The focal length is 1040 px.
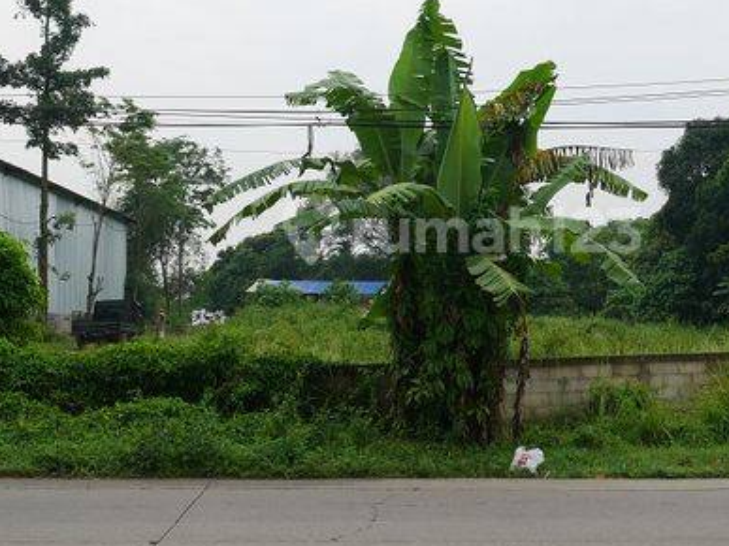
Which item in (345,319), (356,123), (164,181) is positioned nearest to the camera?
(356,123)

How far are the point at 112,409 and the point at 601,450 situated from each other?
5895 millimetres

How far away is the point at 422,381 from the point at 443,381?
241mm

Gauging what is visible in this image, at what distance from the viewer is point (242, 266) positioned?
250ft

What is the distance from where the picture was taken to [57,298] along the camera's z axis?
4234 centimetres

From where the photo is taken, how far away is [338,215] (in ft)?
39.3

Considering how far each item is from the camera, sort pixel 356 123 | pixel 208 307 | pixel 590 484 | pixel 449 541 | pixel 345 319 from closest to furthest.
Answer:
pixel 449 541 → pixel 590 484 → pixel 356 123 → pixel 345 319 → pixel 208 307

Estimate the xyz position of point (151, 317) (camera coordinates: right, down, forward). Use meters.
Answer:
(-10.61, 2.19, 53.79)

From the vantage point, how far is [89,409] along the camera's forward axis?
1317 cm

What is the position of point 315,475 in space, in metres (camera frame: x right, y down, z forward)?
(-0.50, 2.11, 11.10)

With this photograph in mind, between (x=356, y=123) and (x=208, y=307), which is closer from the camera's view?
(x=356, y=123)

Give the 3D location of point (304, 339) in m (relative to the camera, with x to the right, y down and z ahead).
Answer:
(-1.10, 1.23, 19.60)

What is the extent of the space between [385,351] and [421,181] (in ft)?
15.9

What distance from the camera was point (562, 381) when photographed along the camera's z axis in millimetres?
13863

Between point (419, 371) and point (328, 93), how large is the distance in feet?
11.5

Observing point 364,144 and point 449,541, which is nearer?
point 449,541

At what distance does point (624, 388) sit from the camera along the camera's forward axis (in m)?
13.9

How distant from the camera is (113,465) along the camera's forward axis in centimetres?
1108

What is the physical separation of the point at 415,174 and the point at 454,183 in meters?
0.83

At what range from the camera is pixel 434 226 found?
472 inches

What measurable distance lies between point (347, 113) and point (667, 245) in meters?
45.0

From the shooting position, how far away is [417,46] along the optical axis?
12.6m

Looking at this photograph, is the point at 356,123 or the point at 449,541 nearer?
the point at 449,541
